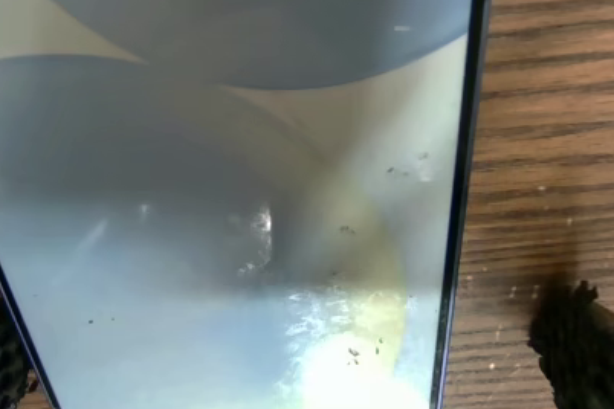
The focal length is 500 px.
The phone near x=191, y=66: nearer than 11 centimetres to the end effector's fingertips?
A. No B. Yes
B.
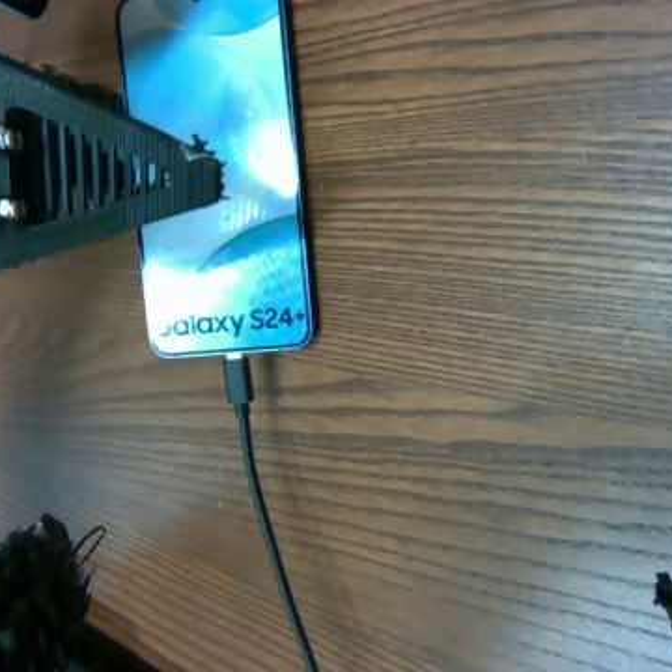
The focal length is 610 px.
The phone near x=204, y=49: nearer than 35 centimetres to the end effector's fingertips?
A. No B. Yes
B.
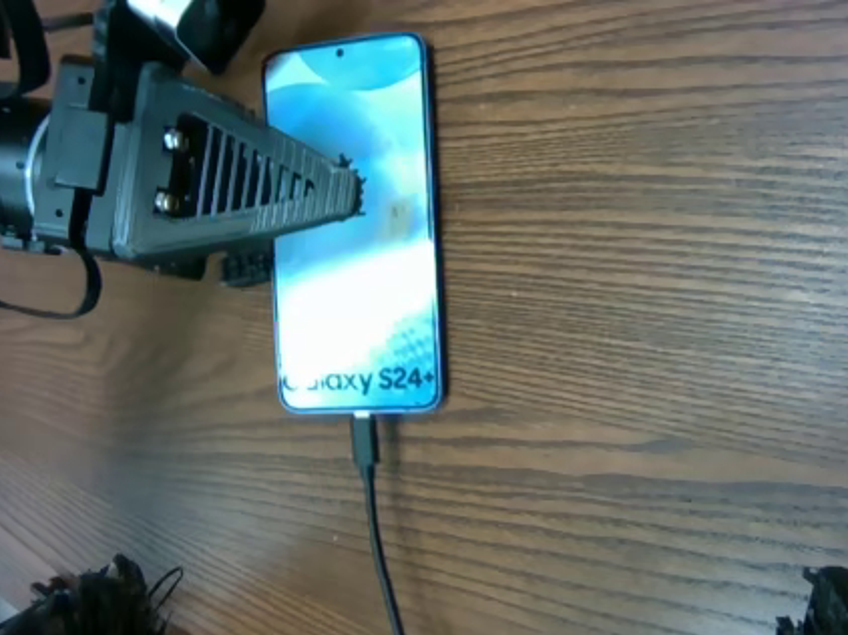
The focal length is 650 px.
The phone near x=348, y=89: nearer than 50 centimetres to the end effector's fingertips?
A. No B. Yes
B.
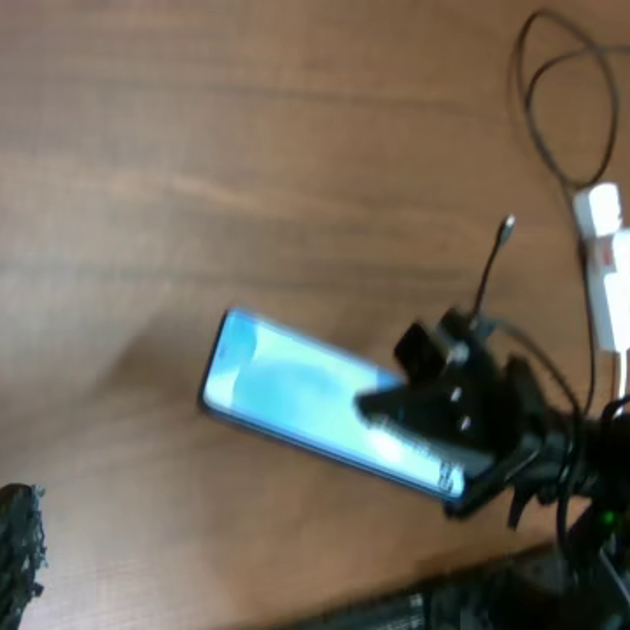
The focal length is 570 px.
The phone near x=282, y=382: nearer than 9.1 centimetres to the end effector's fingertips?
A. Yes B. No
B.
